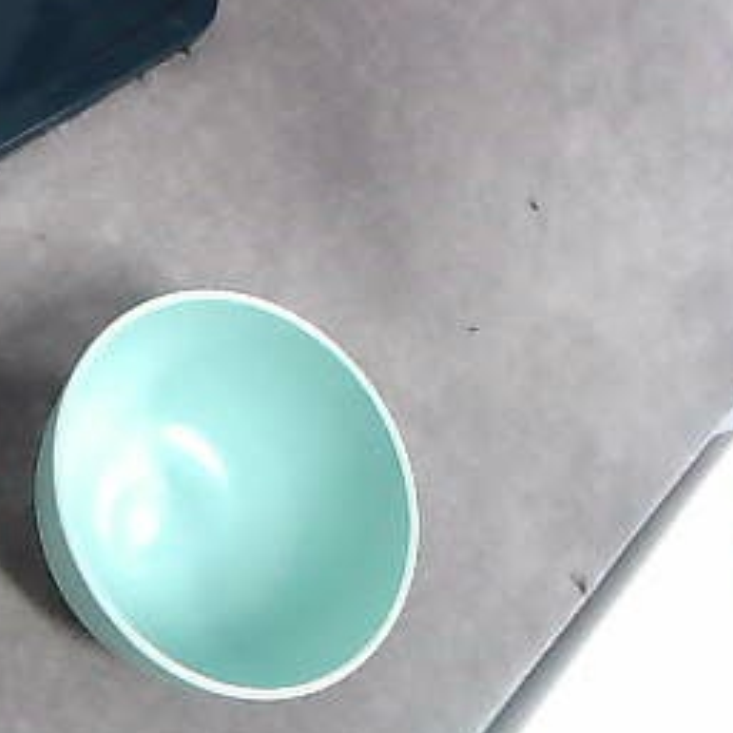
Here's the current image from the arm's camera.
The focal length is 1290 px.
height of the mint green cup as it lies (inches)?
1.9 inches
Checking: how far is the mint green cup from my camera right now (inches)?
16.7 inches
